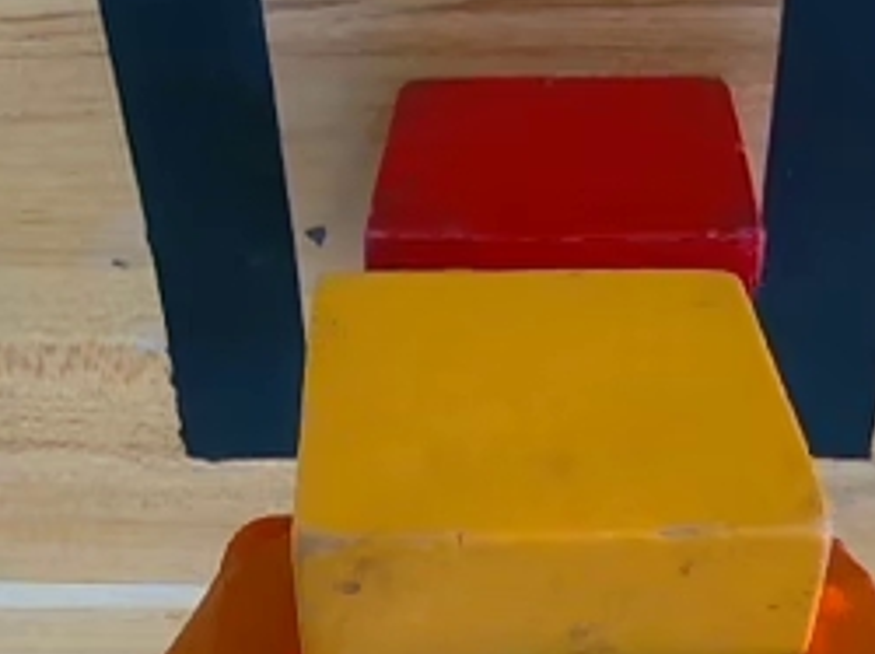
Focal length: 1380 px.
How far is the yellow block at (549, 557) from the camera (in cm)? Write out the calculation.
Actual size ≈ 4.1 cm
Edge pixels: (299, 561), (824, 554)
Apparent size = √((824 - 299)² + (561 - 554)²) = 525 px
Distance from the camera = focal length · actual size / apparent size = 1380 · 4.1 / 525 = 10.8 cm
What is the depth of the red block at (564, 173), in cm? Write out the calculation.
Actual size ≈ 3.9 cm
Edge pixels: (383, 164), (750, 184)
Apparent size = √((750 - 383)² + (184 - 164)²) = 368 px
Distance from the camera = focal length · actual size / apparent size = 1380 · 3.9 / 368 = 14.6 cm
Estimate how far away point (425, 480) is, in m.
0.11
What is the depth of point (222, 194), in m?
0.18
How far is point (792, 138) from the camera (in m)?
0.17
